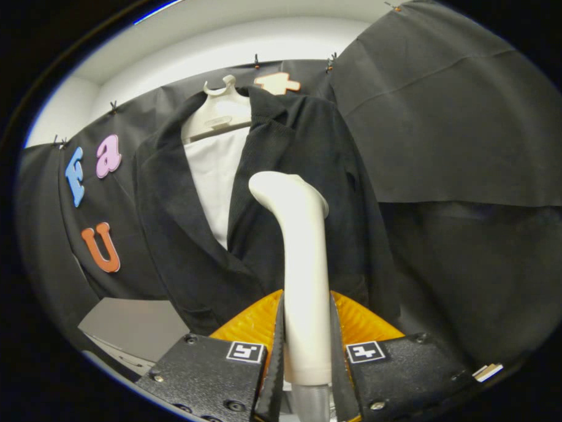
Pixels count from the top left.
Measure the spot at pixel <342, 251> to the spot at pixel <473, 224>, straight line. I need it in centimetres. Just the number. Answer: 33.8
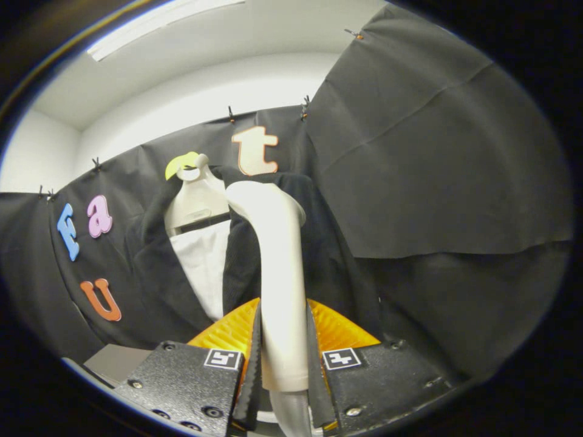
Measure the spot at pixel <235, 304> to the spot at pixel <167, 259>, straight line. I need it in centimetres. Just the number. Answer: 13.6
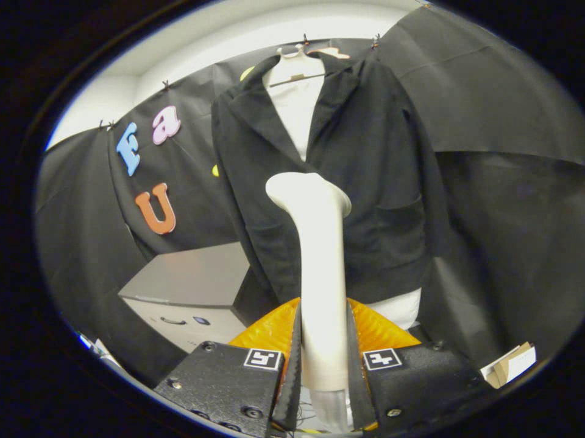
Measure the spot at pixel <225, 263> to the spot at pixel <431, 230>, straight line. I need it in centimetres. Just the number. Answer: 51.7
